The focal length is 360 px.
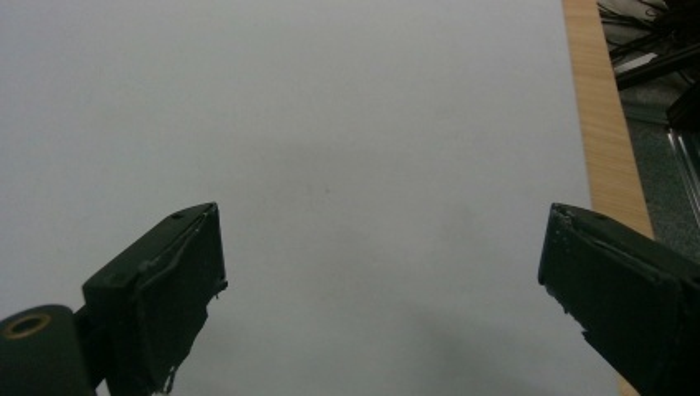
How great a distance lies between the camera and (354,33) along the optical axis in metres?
0.23

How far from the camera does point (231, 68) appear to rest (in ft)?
0.67

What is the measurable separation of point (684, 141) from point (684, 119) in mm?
65

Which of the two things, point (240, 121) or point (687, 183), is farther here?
point (687, 183)

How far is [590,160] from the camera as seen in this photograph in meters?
0.20

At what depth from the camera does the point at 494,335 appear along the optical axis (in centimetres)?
13.2

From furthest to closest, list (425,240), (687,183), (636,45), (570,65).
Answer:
(636,45)
(687,183)
(570,65)
(425,240)

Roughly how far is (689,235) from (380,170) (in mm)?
1133

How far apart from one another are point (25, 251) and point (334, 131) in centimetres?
13.8

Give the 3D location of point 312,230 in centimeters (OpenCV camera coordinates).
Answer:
(-1.5, 1.3, 15.1)

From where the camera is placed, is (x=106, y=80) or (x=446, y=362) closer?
(x=446, y=362)

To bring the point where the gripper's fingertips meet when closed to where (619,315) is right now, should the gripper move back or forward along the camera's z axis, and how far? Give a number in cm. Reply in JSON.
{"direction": "back", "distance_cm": 4.3}

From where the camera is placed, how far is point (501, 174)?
0.17m

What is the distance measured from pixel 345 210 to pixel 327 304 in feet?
0.14

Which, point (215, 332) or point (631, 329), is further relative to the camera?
point (215, 332)

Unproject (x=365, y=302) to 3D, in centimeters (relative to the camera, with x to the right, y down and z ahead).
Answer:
(0.7, 3.9, 13.6)

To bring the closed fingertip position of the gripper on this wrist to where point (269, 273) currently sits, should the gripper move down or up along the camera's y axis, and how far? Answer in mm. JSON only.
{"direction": "down", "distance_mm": 21}

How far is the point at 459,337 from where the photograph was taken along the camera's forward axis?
0.13 m

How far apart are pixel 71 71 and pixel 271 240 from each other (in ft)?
0.53

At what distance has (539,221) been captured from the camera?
0.16 meters

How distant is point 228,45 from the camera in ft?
0.71

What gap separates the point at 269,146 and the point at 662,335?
15.4 centimetres

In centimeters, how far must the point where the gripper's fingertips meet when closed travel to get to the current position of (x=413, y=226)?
4.6

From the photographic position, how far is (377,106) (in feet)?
0.63

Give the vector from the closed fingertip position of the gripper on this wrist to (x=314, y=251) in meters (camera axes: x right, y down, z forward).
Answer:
(-0.023, 0.013, 0.034)

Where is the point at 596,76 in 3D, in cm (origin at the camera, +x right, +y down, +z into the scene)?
(17.4, -8.6, 24.9)

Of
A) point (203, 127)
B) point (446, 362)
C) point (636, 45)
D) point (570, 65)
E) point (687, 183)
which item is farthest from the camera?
point (636, 45)
